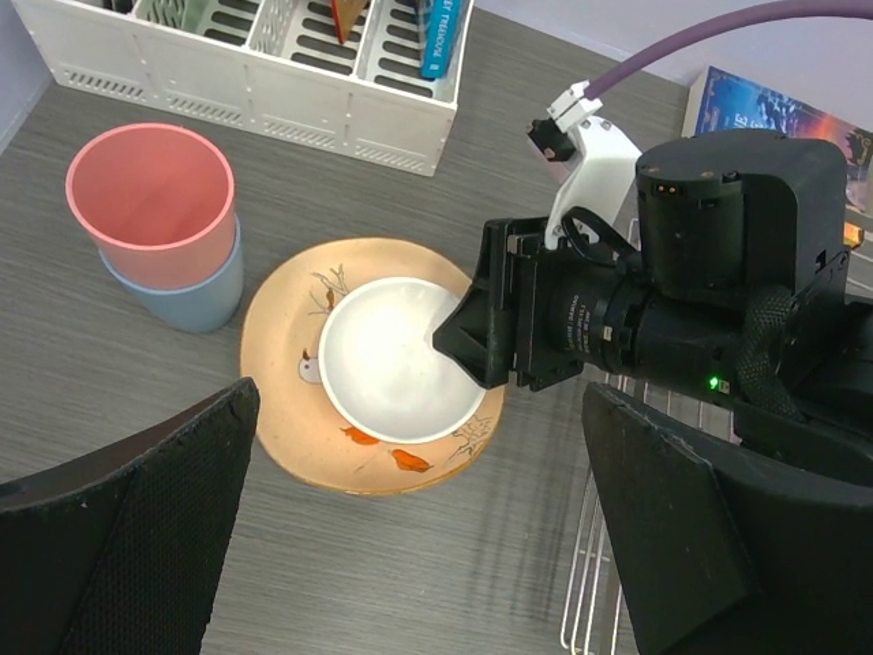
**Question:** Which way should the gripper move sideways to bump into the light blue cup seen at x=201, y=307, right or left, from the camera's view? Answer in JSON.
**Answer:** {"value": "left"}

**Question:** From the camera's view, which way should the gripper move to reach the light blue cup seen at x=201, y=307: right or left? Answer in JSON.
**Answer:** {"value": "left"}

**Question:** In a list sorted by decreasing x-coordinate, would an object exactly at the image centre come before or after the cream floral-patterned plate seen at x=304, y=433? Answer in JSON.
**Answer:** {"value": "before"}

